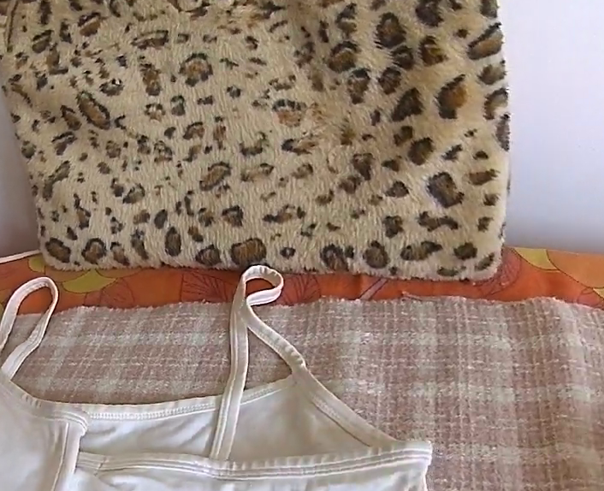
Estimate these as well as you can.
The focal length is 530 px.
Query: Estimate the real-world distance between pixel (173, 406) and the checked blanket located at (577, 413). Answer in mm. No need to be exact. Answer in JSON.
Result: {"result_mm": 227}
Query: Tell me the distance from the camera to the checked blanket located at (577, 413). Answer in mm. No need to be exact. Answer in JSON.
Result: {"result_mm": 251}
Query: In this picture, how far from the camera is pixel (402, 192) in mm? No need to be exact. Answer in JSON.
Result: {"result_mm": 338}
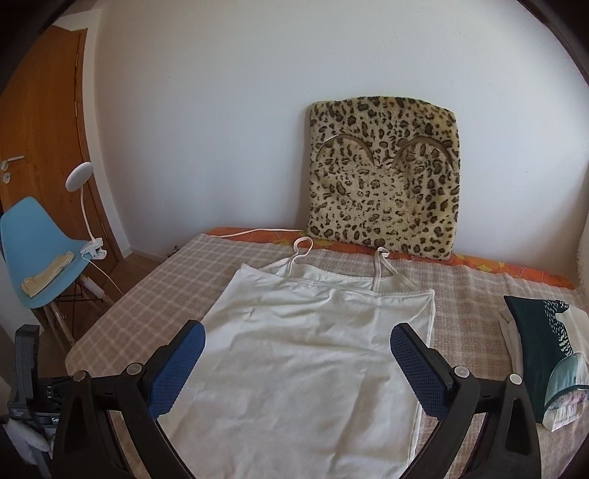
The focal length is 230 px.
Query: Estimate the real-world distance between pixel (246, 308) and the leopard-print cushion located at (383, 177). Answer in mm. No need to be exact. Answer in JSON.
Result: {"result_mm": 398}
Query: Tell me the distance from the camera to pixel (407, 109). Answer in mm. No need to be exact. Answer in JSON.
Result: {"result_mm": 372}
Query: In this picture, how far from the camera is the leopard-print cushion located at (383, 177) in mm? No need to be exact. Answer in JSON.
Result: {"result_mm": 465}
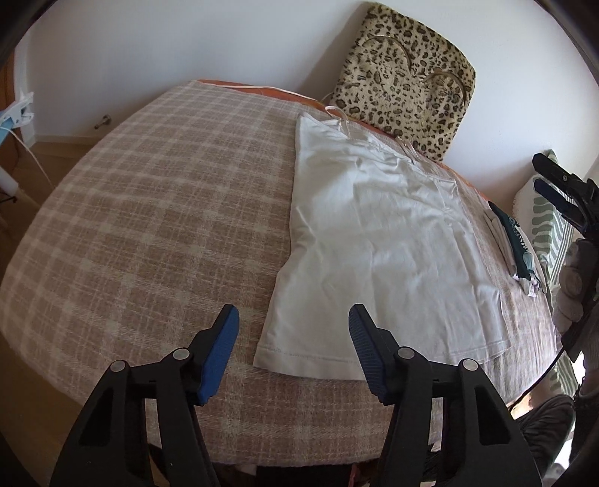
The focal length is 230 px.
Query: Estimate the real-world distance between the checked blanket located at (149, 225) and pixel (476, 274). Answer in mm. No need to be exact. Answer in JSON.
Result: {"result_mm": 416}
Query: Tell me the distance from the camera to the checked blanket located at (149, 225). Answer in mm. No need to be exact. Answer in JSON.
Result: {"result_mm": 162}
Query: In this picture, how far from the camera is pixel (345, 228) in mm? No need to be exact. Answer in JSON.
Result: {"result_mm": 225}
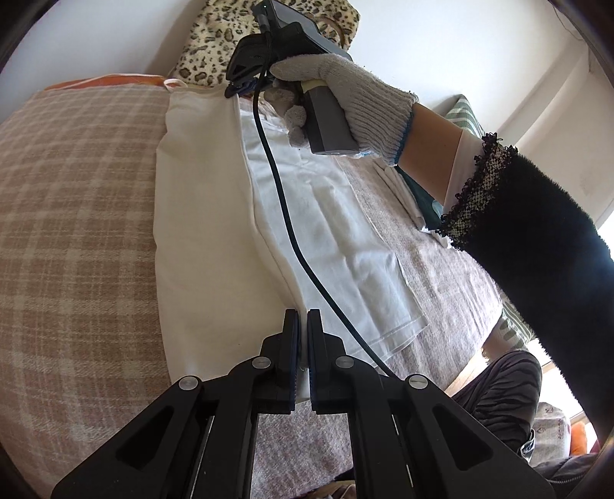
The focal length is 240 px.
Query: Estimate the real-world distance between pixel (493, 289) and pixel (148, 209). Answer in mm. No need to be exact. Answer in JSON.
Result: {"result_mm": 811}
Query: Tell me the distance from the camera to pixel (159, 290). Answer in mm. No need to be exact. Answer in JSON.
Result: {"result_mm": 127}
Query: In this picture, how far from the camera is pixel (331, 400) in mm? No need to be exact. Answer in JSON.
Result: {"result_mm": 63}
